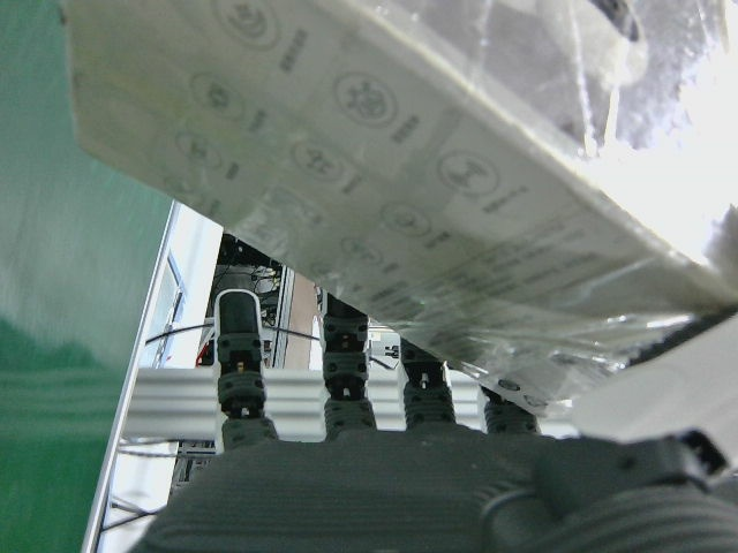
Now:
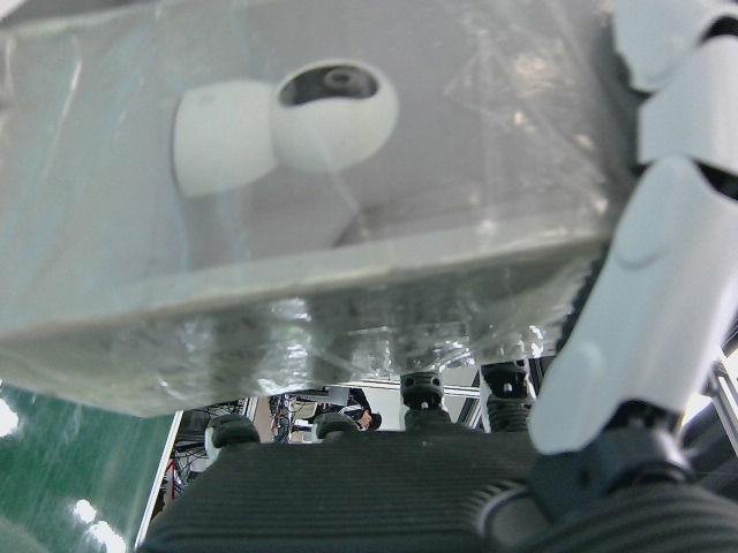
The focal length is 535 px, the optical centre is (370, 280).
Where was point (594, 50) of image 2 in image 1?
out of view
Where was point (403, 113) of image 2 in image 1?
out of view
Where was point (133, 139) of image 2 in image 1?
out of view
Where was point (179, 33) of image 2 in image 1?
out of view
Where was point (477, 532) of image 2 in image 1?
on the gripper
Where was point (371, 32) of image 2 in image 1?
out of view
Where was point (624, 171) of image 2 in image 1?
out of view
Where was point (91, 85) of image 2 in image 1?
out of view
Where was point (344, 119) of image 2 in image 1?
out of view
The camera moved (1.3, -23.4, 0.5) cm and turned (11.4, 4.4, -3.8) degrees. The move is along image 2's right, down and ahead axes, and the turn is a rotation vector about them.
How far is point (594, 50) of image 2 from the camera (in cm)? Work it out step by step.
Same point in image 1: out of view, so can't triangulate
Estimated depth ≈ 11.3 cm
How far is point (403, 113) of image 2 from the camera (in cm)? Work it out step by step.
Same point in image 1: out of view, so can't triangulate
Estimated depth ≈ 12.0 cm
